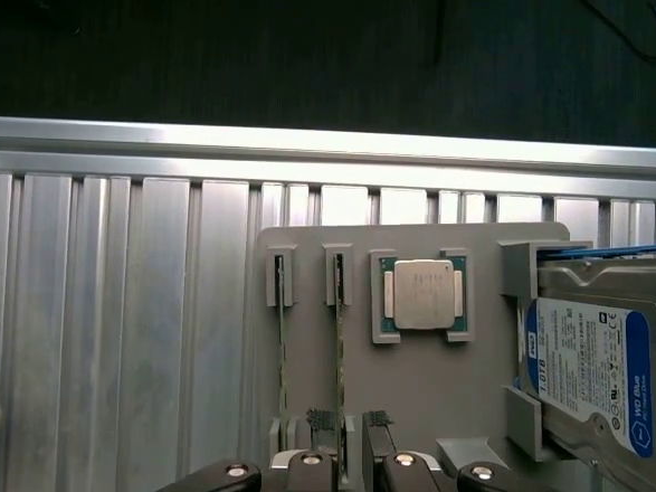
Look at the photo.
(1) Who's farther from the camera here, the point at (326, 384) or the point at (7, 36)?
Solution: The point at (7, 36)
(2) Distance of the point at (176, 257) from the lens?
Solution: 29.5 cm
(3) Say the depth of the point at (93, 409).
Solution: 28.8 cm
